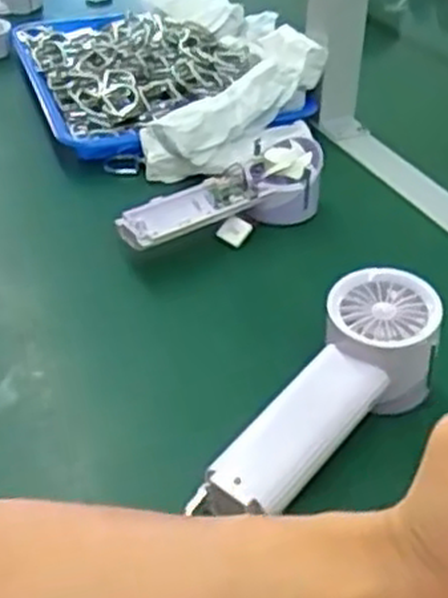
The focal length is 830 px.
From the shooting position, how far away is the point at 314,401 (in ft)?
1.513

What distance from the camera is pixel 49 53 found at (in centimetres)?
89.6

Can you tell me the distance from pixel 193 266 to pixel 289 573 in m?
0.327

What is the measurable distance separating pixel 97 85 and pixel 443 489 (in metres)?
0.599

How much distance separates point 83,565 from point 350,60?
1.963 ft

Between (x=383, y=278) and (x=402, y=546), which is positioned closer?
(x=402, y=546)

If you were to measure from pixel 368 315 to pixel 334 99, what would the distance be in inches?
15.08

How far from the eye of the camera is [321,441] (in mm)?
448

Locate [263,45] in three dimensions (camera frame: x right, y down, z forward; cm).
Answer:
(4.3, -27.1, 87.5)

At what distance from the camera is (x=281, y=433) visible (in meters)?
0.447

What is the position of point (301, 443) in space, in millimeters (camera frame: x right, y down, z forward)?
(40, 74, 444)

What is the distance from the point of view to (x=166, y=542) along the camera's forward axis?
34.0cm

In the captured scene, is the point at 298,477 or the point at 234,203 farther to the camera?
the point at 234,203

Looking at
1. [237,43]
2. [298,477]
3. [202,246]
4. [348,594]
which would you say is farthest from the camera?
[237,43]

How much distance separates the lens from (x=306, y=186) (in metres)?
0.668

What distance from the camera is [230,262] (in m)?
0.637

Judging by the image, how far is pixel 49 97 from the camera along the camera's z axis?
0.827m

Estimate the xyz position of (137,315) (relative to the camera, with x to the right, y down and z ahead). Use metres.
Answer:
(-0.060, 0.011, 0.575)

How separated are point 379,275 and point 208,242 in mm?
178

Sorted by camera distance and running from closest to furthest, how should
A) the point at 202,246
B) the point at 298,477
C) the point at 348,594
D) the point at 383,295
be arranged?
the point at 348,594 → the point at 298,477 → the point at 383,295 → the point at 202,246

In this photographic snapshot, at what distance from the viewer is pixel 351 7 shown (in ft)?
2.523

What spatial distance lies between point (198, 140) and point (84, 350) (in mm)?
253

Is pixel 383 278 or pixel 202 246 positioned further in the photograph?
pixel 202 246
